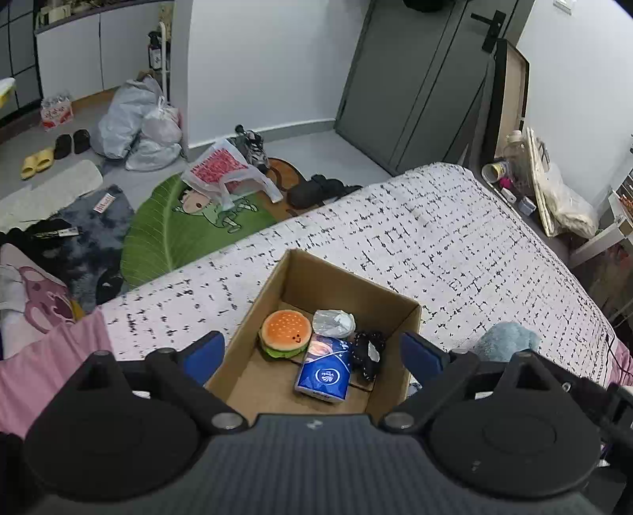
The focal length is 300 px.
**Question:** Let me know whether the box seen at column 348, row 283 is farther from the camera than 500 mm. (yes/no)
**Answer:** no

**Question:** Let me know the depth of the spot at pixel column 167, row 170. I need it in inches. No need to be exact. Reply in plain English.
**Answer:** The spot at pixel column 167, row 170 appears at a camera distance of 45 in.

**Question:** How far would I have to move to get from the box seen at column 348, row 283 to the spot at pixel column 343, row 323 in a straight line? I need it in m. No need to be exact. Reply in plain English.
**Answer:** The distance from the box seen at column 348, row 283 to the spot at pixel column 343, row 323 is 0.04 m.

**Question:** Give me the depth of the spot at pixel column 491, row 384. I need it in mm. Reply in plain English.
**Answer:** From where the picture was taken, the spot at pixel column 491, row 384 is about 79 mm away.

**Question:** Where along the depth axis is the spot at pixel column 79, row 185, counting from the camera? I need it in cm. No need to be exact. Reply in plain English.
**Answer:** Relative to the camera, the spot at pixel column 79, row 185 sits at a depth of 97 cm.

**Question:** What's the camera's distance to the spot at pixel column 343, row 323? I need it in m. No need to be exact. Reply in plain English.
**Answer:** Relative to the camera, the spot at pixel column 343, row 323 sits at a depth of 0.31 m.

